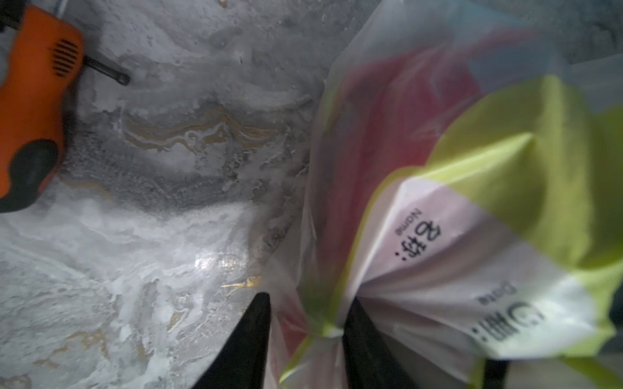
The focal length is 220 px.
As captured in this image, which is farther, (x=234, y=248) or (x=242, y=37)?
(x=234, y=248)

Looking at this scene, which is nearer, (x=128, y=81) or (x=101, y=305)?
(x=128, y=81)

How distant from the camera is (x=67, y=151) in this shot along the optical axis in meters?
0.109

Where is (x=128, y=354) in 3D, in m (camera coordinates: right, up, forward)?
(-0.114, -0.102, 0.139)

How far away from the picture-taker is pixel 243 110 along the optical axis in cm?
12.6

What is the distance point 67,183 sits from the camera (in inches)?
4.41

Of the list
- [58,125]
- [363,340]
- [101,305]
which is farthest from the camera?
[101,305]

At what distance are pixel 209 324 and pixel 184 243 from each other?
0.059 meters

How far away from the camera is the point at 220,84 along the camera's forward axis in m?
0.120

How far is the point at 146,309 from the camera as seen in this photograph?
0.445 ft

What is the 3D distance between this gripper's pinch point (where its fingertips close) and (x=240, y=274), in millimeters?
68

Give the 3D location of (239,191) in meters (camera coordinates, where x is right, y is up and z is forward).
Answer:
(-0.042, -0.004, 0.135)

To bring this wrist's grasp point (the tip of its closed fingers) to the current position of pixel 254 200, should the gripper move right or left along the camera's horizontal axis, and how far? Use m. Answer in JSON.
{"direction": "left", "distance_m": 0.034}

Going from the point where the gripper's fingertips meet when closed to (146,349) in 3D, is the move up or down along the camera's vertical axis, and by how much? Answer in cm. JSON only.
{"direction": "down", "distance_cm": 5.0}

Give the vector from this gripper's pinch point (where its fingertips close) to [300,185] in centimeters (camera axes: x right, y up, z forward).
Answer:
(-0.4, 5.0, 4.9)

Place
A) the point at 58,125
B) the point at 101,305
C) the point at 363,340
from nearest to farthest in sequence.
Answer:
1. the point at 363,340
2. the point at 58,125
3. the point at 101,305

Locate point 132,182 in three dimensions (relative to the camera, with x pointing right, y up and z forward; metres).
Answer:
(-0.096, 0.001, 0.119)

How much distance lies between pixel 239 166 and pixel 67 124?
0.272 ft

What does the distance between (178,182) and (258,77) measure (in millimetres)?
72

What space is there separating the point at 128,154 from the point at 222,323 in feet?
0.382

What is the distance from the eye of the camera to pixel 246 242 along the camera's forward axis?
0.143m

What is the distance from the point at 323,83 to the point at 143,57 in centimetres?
9.6

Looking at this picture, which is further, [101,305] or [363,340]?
[101,305]

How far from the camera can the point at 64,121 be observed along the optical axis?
106 millimetres

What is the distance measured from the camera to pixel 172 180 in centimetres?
12.4

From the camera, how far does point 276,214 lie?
5.67 inches
